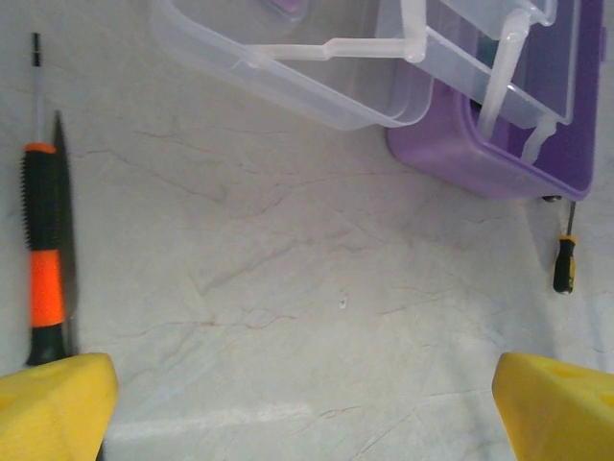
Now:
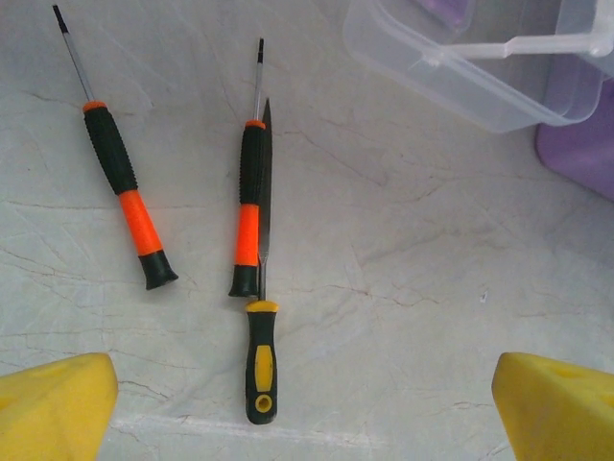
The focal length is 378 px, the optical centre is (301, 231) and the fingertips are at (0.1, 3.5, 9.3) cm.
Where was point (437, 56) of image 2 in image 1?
[255, 59]
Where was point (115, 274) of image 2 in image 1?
out of view
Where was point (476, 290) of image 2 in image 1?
[335, 297]
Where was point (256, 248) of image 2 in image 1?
[59, 302]
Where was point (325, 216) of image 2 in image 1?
[152, 246]
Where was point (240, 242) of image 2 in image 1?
[35, 299]
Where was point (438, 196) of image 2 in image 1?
[287, 204]
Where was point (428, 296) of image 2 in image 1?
[283, 313]
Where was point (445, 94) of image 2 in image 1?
[282, 95]
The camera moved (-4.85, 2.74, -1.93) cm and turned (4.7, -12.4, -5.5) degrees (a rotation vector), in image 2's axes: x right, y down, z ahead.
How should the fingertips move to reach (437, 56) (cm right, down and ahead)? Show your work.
Same point in image 1: (255, 59)
Lens distortion: small
With the camera's turn undone = (255, 59) rotated by (-4.7, 12.4, 5.5) degrees = (352, 95)
Shift in x = 352 - 437 = -85 px
Pixels from centre = 352 - 301 = 51 px
Depth = (focal length · move right - pixels from centre · move ahead) / shift = (378 · (-4.85) - 51 · (-1.93)) / (-85) = (-1833.3 - (-98.43)) / (-85) = -1734.87 / (-85) = 20.4 cm
Right of the camera ≈ 7.4 cm
Down from the camera ≈ -9.6 cm
From the fingertips = (right, down, depth) - fingertips = (7.4, -9.6, 20.4) - (0.1, 3.5, 9.3) = (7.3, -13.1, 11.1) cm
Is that point where the fingertips would close? no
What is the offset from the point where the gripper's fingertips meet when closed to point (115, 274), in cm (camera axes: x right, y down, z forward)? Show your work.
Same point in image 1: out of view, so can't triangulate
Estimated depth ≈ 18.6 cm
Right of the camera = (x - centre x) · depth / focal length = (115 - 301) · 18.6 / 378 = -9.2 cm
Down from the camera = (y - centre y) · depth / focal length = (274 - 231) · 18.6 / 378 = 2.1 cm
From the fingertips = (right, down, depth) - fingertips = (-9.2, 2.1, 18.6) - (0.1, 3.5, 9.3) = (-9.3, -1.4, 9.3) cm
Is that point where the fingertips would close? no
